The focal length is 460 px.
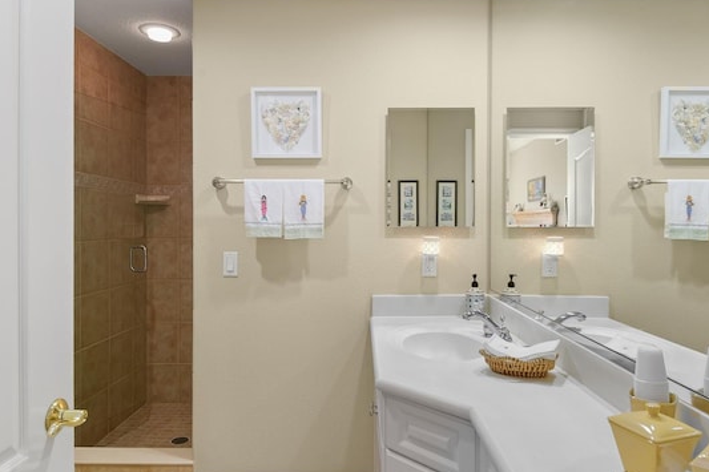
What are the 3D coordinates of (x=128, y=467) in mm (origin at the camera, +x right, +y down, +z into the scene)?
(-1051, 1075, 2126)

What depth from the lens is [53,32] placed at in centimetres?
83

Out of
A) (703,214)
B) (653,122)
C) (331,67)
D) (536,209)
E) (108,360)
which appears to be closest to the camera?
(703,214)

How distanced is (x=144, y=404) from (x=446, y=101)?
2809 mm

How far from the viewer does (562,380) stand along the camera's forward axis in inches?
52.3

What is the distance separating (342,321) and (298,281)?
0.28m

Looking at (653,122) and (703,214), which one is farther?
(653,122)

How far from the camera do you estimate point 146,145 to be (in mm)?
3173

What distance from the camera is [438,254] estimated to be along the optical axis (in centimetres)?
216

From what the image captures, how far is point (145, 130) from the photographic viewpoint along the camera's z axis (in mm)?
3174

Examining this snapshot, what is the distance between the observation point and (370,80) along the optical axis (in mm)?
2135

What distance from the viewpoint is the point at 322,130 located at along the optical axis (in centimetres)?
213

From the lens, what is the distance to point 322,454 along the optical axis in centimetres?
217

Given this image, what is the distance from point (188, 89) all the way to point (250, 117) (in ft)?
4.42

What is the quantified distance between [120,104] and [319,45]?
4.89 ft

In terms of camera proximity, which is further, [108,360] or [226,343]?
[108,360]

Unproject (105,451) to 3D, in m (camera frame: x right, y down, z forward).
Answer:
(-1.22, 1.06, 2.25)

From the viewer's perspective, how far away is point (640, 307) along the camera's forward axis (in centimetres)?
116

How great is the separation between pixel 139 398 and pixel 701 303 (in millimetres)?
3217

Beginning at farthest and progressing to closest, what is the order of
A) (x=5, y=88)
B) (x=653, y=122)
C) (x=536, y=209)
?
1. (x=536, y=209)
2. (x=653, y=122)
3. (x=5, y=88)

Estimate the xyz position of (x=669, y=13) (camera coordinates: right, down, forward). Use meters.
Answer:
(0.71, -0.50, 1.03)

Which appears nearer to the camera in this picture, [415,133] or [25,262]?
[25,262]

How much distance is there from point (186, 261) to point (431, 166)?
1.93 m
